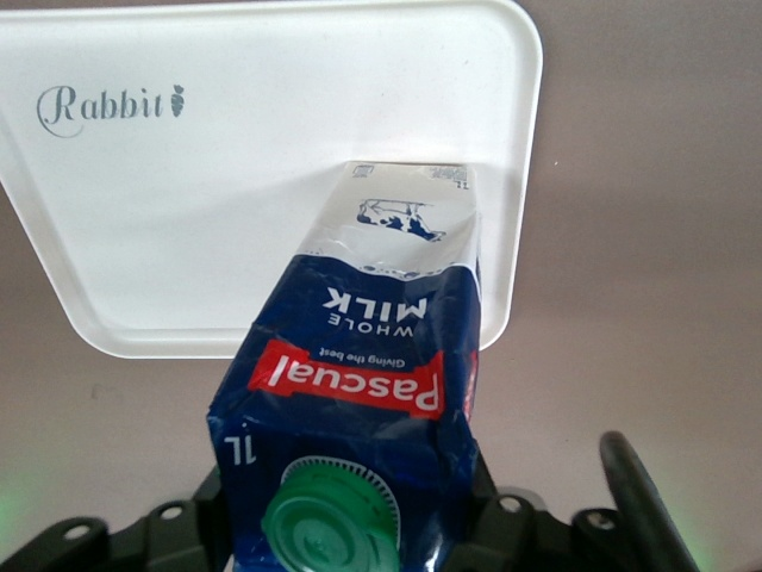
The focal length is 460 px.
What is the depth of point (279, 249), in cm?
29.5
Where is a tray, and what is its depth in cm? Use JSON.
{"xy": [179, 140], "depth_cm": 26.0}
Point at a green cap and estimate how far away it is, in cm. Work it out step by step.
Location: (326, 523)
Edges: (264, 517), (393, 517)
Size in pixels = 393 - 264 = 129 px
True size ≈ 3.0 cm
Depth = focal length * true size / size in pixels = 460 * 3.0 / 129 = 10.7 cm
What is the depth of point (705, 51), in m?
0.234
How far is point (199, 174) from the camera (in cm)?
27.0
